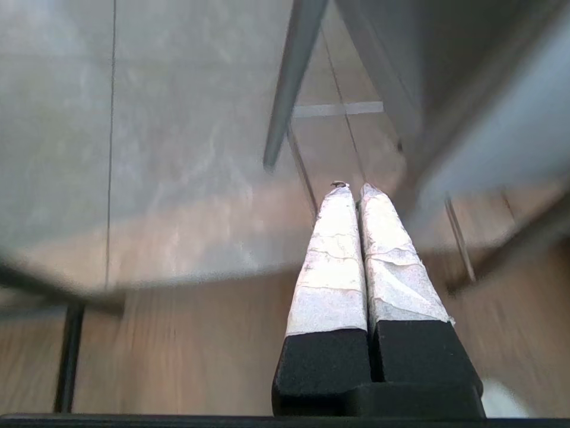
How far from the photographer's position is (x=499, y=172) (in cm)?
34.4

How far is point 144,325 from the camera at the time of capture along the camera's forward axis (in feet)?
2.576

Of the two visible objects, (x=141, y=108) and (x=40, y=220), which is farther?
(x=141, y=108)

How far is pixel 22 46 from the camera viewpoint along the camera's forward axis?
105.7 cm

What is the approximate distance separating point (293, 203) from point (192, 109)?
0.377 m

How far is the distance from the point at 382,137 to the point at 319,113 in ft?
0.648

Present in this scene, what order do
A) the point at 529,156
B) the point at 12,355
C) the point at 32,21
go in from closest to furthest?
1. the point at 529,156
2. the point at 12,355
3. the point at 32,21

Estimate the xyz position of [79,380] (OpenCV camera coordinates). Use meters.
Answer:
(-0.371, 0.303, 0.728)

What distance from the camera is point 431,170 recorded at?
335mm

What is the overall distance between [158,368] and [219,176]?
45.0 cm

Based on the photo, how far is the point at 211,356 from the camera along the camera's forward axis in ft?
2.547

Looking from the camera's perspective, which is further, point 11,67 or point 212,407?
point 11,67

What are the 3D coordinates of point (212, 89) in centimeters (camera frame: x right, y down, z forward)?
(-19.6, -34.4, 109.6)

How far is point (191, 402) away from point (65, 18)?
107.2 cm

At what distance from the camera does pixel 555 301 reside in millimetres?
946

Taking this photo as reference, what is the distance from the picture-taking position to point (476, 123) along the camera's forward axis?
281mm

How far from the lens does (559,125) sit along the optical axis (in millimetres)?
292
